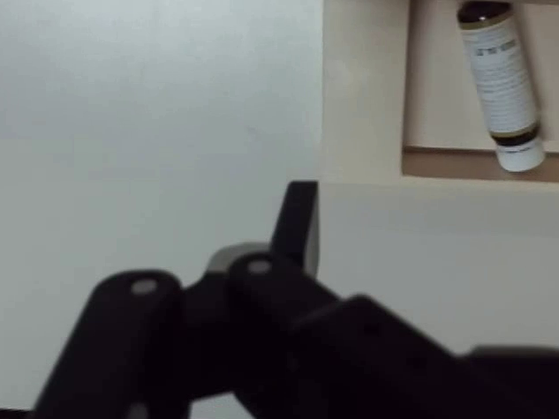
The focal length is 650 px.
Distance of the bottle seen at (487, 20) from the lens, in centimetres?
27.3 cm

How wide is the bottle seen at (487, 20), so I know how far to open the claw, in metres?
0.024 m

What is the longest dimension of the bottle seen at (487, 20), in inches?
3.2 in

